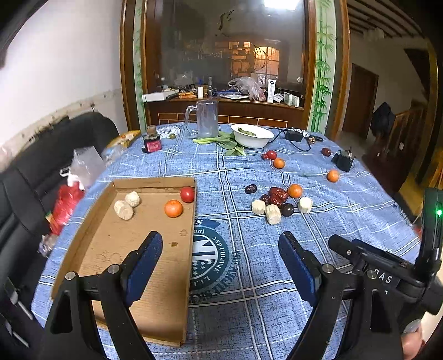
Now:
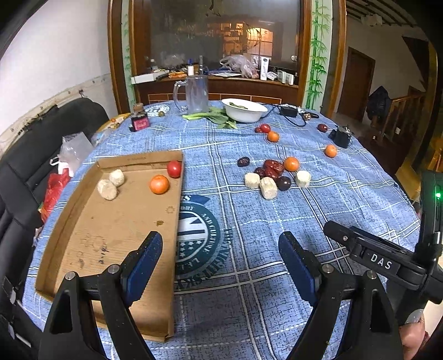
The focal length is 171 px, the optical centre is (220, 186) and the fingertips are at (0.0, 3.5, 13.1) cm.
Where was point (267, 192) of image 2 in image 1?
[271, 218]
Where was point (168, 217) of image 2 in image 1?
[182, 239]
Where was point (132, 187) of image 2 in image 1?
[147, 209]
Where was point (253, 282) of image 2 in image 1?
[257, 298]
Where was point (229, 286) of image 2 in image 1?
[235, 301]
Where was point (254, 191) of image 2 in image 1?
[260, 217]
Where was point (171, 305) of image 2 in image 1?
[185, 315]
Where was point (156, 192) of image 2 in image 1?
[171, 216]
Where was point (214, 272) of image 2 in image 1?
[223, 289]
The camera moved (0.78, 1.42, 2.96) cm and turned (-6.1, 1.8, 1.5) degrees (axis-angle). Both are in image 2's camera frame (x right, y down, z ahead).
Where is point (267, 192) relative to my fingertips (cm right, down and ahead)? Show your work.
Same point in image 1: (271, 218)
Lens distortion: small
Without the rotation = (271, 218) rotated by (6.1, -1.8, -1.5) degrees = (265, 198)
Parallax in y = 198 - 192 = 6 px, too small to triangulate
Depth ≈ 26.6 cm
Right of the camera = (x - centre x) * depth / focal length = (267 - 220) * 26.6 / 171 = 7.3 cm
Down from the camera = (y - centre y) * depth / focal length = (192 - 186) * 26.6 / 171 = 0.9 cm
Offset = (right, down, depth) - fingertips = (7.3, 0.9, 26.6) - (0.0, 3.5, 13.1) = (7.3, -2.6, 13.5) cm
Between the fingers? no
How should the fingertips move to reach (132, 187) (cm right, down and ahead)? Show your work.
Same point in image 1: (147, 209)
Lens distortion: too large to triangulate
Depth ≈ 28.6 cm
Right of the camera ≈ -16.4 cm
Down from the camera ≈ 0.2 cm
Offset = (right, down, depth) - fingertips = (-16.4, 0.2, 28.6) - (0.0, 3.5, 13.1) = (-16.4, -3.3, 15.5) cm
Between the fingers? no
